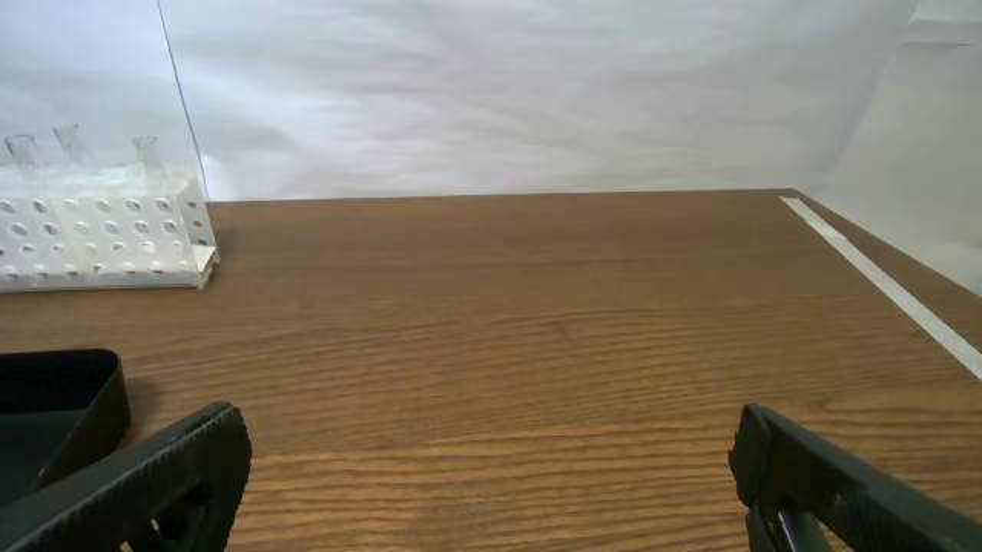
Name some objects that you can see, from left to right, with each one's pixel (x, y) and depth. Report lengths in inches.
1. black plastic bin: [62, 413], 12.1 in
2. white test tube rack: [83, 226], 15.5 in

